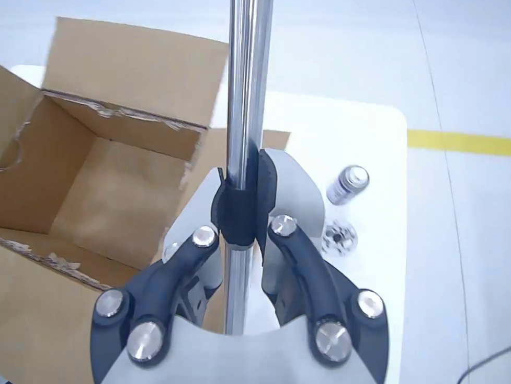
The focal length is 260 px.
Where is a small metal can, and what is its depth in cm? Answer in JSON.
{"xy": [353, 179], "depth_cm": 37.4}
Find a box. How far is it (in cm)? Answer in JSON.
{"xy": [67, 183], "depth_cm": 49.6}
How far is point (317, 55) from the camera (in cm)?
133.2
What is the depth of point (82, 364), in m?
0.258
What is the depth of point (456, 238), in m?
0.952
